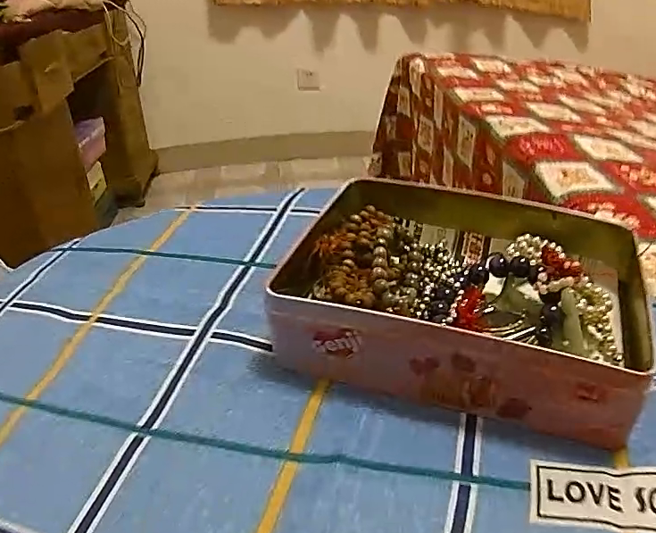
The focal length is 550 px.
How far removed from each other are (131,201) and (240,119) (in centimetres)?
57.9

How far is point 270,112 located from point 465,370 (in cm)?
214.0

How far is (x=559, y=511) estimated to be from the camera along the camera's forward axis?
0.677 feet

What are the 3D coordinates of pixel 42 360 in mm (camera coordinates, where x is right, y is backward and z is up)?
(-174, -301, -51)

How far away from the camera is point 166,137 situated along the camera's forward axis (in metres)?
2.26

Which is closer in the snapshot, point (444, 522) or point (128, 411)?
point (444, 522)

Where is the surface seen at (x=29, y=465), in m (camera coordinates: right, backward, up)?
(-0.149, -0.232, -0.094)

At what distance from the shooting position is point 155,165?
2267 mm

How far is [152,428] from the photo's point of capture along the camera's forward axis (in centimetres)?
25.6

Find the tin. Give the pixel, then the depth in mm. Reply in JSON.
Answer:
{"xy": [461, 366], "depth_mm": 250}

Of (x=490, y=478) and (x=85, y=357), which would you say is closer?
(x=490, y=478)

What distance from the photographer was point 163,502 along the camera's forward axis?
21.7 cm

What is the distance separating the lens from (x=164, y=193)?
209.0cm

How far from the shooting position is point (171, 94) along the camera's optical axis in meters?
2.16

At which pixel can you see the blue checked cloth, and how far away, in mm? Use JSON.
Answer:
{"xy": [158, 510], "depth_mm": 213}

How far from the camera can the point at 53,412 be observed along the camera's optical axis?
264 mm

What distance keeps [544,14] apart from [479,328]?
2.28m

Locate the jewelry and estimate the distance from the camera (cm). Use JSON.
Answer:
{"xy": [461, 286], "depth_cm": 32.8}

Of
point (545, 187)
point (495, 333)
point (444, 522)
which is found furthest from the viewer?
point (545, 187)

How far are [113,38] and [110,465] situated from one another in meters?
1.87
